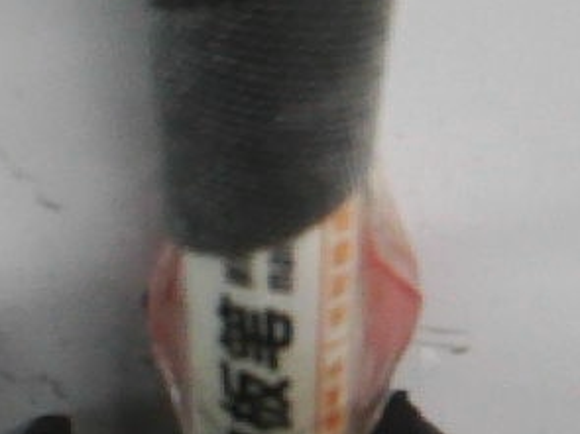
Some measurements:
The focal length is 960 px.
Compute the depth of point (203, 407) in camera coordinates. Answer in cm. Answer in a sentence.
I'd say 9.0 cm.
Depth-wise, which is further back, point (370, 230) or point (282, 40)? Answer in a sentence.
Point (370, 230), it's more distant.
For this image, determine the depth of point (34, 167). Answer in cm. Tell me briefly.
10.0 cm or so.
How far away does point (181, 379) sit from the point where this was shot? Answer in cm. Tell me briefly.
Somewhere near 9.3 cm.
